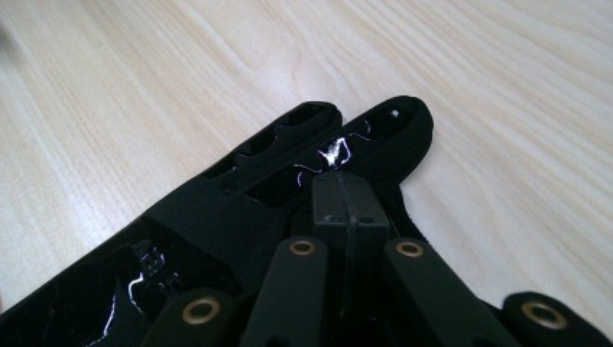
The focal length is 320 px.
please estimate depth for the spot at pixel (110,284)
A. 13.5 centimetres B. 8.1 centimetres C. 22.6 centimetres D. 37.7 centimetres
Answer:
B. 8.1 centimetres
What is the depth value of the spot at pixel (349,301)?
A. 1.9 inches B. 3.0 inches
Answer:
B. 3.0 inches
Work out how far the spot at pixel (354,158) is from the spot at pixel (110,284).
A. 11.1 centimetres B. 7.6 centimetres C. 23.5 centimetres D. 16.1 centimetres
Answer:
B. 7.6 centimetres
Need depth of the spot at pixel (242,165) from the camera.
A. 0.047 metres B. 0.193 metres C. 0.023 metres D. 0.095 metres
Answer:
D. 0.095 metres
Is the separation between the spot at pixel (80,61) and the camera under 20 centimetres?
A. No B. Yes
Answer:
B. Yes
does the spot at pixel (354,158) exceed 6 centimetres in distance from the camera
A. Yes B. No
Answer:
A. Yes
